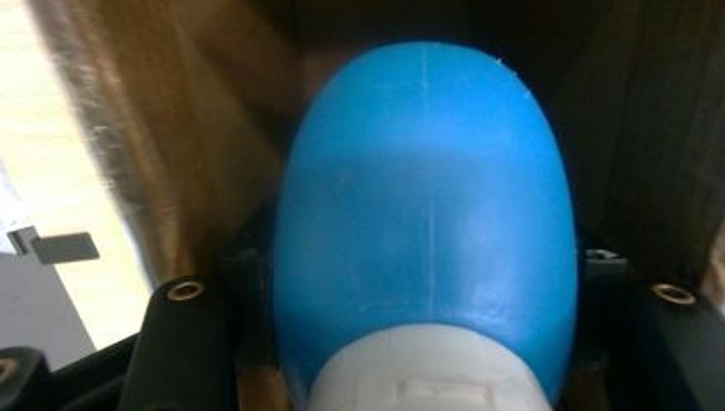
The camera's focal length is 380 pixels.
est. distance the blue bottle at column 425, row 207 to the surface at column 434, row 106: 1.9 cm.
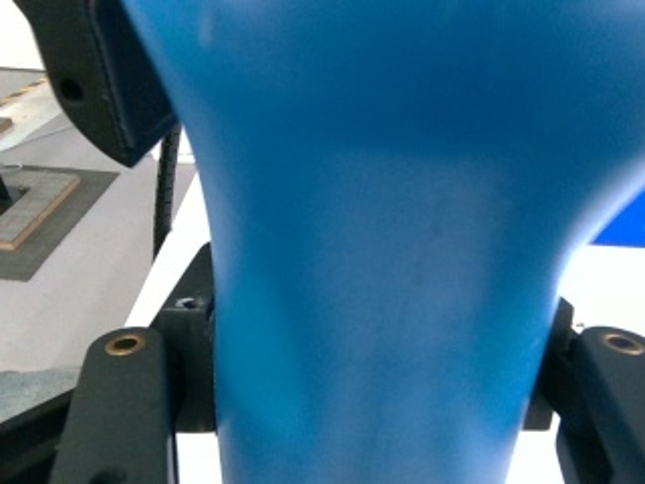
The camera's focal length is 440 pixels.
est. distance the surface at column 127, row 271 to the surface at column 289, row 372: 136.8 cm.
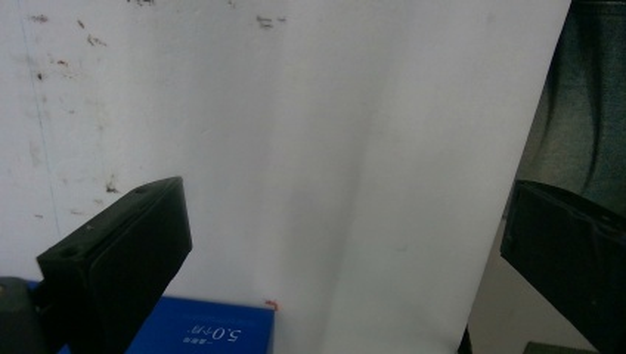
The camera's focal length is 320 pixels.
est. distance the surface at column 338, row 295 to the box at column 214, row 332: 8.6 cm.
